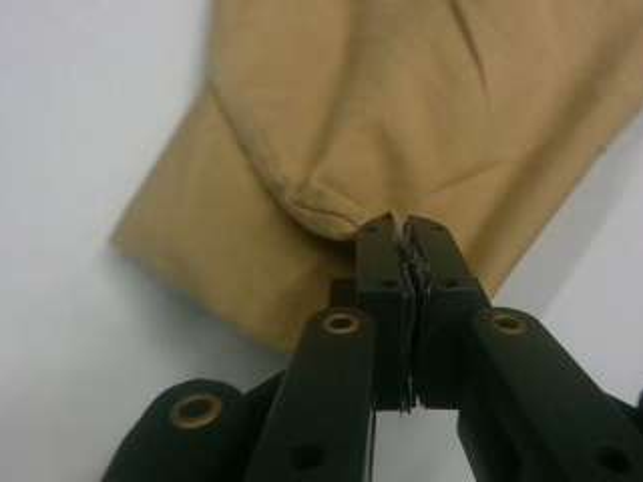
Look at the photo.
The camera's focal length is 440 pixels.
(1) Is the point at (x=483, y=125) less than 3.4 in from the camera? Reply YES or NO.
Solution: NO
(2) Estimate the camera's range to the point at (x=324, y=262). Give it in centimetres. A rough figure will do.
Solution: 14 cm
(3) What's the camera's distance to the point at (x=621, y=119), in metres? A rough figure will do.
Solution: 0.18 m
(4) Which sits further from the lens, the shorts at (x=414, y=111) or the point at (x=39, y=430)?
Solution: The shorts at (x=414, y=111)
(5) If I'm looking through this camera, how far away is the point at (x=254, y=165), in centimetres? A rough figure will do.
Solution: 16 cm
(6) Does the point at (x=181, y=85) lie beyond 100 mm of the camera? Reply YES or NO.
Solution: YES
